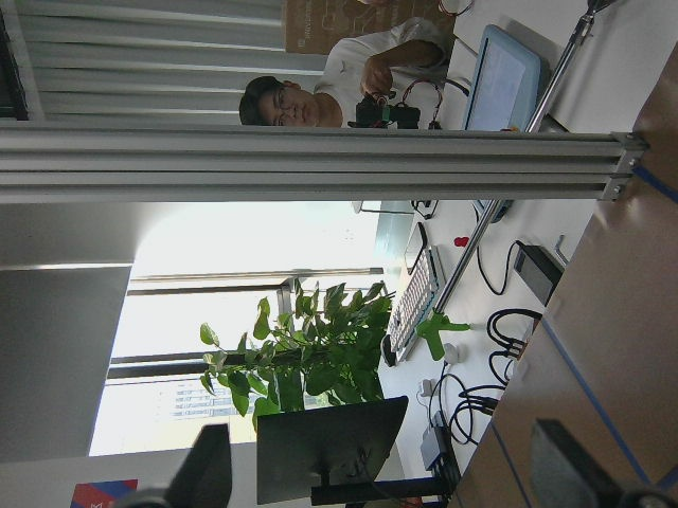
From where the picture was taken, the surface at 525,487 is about 0.707 metres away.
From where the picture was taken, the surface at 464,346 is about 1.077 metres away.
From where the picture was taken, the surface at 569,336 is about 0.602 metres away.
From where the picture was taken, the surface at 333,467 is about 1.160 metres away.
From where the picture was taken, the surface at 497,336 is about 0.869 metres away.
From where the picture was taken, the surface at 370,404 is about 1.005 metres away.
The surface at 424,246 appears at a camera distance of 1.285 metres.
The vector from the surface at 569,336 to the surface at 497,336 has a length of 0.271 metres.
